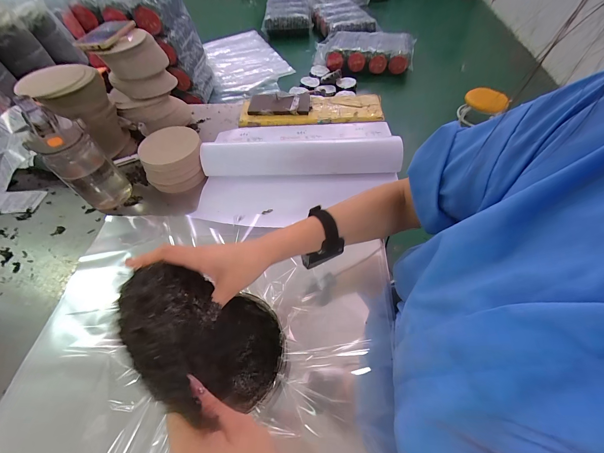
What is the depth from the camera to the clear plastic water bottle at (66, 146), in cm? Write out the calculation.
Opposite edges: (15, 97), (122, 205)
Real size across the view ≈ 32.7 cm
Size in the image = √((122 − 15)² + (205 − 97)²) = 152 px
Focal length ≈ 260 px
Distance = focal length × real size ÷ size in the image = 260 × 32.7 ÷ 152 = 55.9 cm
